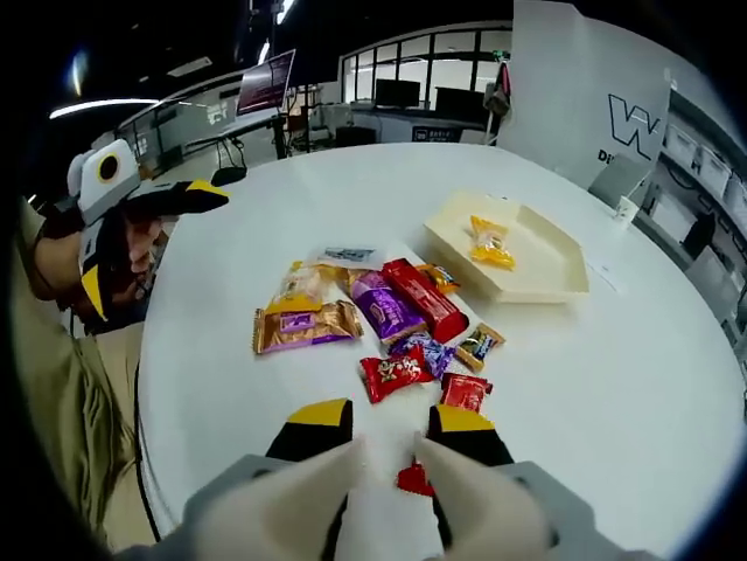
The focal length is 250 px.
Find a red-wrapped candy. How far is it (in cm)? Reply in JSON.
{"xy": [388, 374], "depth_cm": 15.0}
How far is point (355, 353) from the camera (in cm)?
17.5
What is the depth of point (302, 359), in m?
0.168
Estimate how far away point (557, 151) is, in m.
1.667
